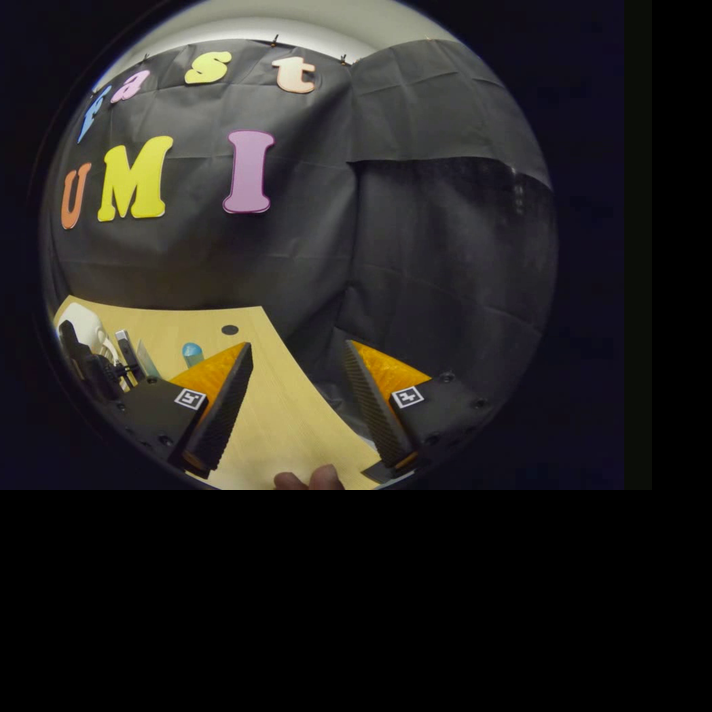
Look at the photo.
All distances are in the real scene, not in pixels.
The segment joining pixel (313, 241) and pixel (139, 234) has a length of 64.5 centimetres.
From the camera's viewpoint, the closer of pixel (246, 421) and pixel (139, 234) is pixel (246, 421).
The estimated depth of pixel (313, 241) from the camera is 86.2 centimetres.
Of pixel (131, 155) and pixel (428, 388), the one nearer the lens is pixel (428, 388).
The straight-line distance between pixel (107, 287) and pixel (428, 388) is 93.3 centimetres.
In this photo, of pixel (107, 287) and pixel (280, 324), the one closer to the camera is pixel (107, 287).
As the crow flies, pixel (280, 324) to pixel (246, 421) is 58.0 centimetres.
